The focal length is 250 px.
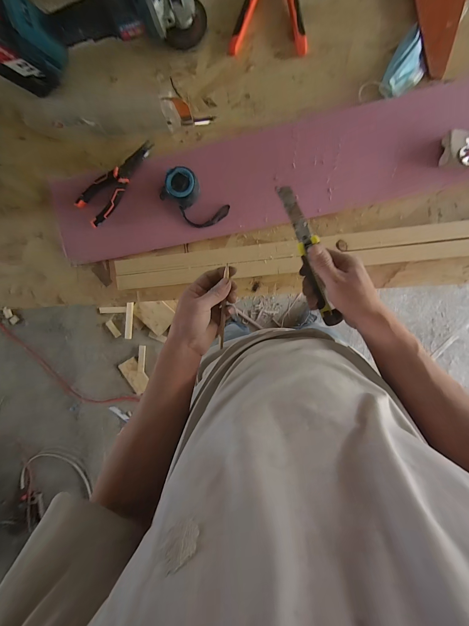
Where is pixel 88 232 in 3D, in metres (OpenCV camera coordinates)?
(-0.291, -0.161, 0.503)

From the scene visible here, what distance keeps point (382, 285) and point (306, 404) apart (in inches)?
13.99

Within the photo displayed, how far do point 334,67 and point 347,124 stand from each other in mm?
104

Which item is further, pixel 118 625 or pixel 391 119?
pixel 391 119

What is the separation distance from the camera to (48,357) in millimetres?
1533

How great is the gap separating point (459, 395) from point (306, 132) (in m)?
0.474

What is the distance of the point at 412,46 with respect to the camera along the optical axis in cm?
42.8

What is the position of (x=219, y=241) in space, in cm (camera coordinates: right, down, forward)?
(-3.0, -14.2, 50.0)

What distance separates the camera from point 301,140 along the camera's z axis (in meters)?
0.460

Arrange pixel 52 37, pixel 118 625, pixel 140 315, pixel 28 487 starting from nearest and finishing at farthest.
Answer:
pixel 118 625, pixel 52 37, pixel 140 315, pixel 28 487

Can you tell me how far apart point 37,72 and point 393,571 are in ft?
2.544

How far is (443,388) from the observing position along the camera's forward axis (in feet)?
0.938

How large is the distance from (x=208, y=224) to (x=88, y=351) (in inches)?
52.06

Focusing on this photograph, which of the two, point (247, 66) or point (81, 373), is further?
point (81, 373)

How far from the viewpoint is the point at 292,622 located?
11.4 cm

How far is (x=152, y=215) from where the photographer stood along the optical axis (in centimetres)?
49.3

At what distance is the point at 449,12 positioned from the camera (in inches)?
16.60

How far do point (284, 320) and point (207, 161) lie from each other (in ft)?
3.055

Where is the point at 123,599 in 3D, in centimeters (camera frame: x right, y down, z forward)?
(-6.3, 16.3, 14.4)

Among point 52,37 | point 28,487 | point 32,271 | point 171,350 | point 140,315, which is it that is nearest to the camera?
point 171,350

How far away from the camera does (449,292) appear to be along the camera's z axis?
121.3 centimetres

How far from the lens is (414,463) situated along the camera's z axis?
18.7 centimetres

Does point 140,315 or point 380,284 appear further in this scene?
point 140,315
